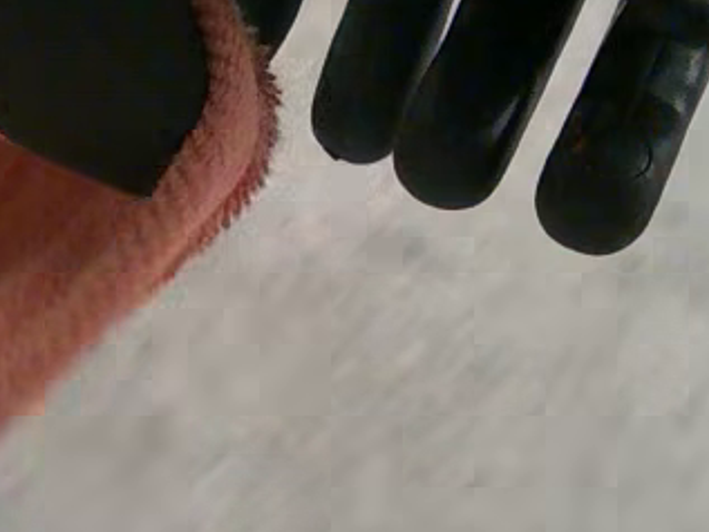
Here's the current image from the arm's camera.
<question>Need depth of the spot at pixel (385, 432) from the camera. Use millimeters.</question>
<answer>541</answer>
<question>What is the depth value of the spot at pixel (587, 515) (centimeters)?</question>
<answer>52.5</answer>
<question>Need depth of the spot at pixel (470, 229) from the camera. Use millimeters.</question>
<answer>581</answer>
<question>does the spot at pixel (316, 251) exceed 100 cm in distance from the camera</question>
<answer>no</answer>
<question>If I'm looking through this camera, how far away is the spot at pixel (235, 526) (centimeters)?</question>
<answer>52.6</answer>
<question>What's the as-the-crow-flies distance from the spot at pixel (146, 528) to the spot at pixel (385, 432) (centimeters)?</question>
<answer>15.4</answer>
